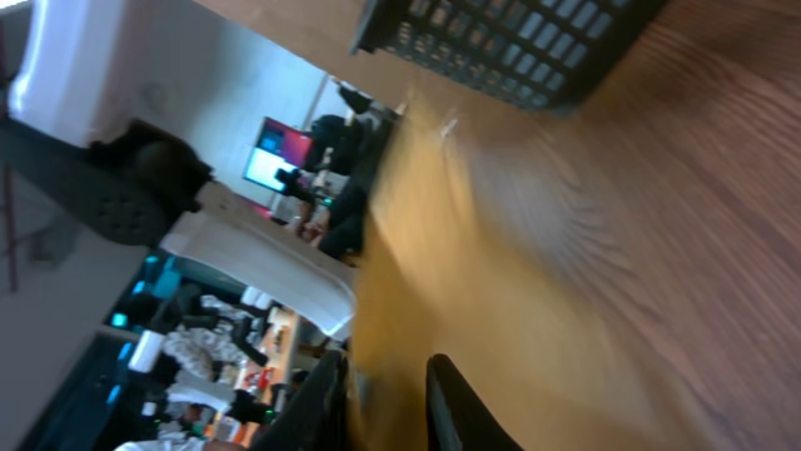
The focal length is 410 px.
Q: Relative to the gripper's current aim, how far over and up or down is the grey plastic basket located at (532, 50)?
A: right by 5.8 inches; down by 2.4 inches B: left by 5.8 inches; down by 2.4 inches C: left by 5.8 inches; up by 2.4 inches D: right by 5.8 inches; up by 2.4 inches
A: D
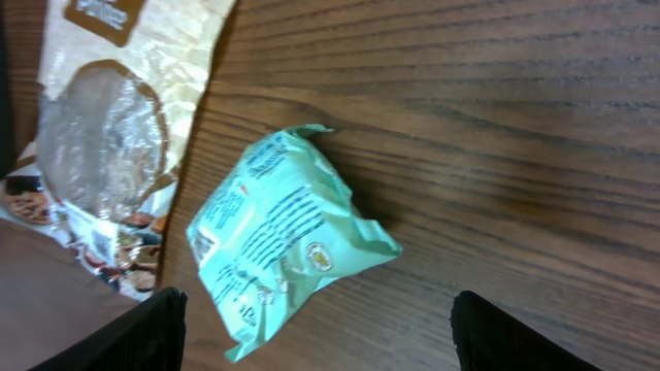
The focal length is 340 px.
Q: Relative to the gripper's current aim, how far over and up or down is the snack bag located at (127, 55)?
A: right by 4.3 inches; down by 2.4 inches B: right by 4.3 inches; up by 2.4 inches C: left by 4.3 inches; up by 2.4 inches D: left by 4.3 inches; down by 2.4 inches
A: C
